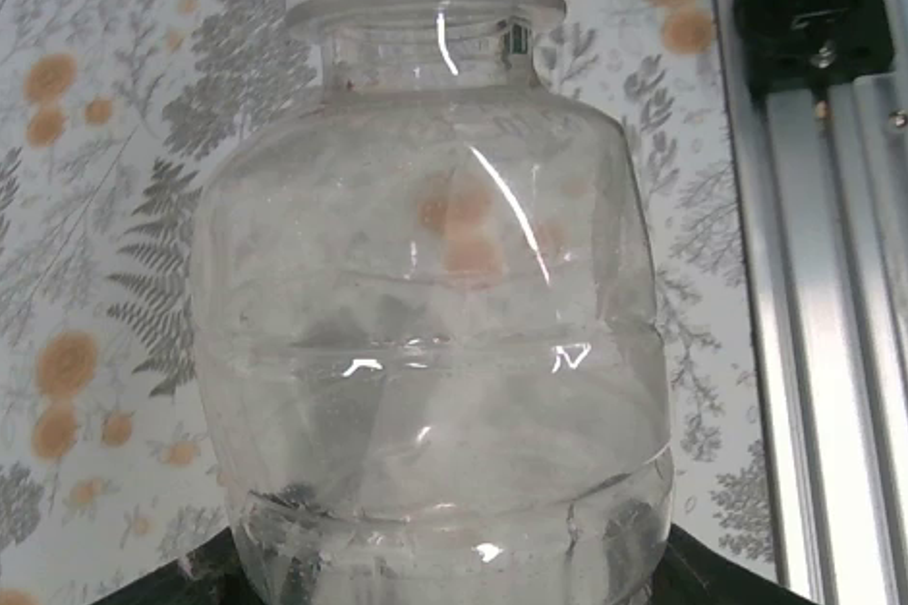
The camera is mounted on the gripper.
To carry the bottle @ column 445, row 430 over to the metal rail @ column 891, row 333, should the arm head toward the left side of the frame? -> No
If the picture were reflected across its vertical centre line, is the bottle @ column 445, row 430 then to the left or right of the metal rail @ column 891, row 333? -> Right
Which of the bottle @ column 445, row 430 or the metal rail @ column 891, row 333 could a straight wire from the camera reach only using the longer length? -> The metal rail
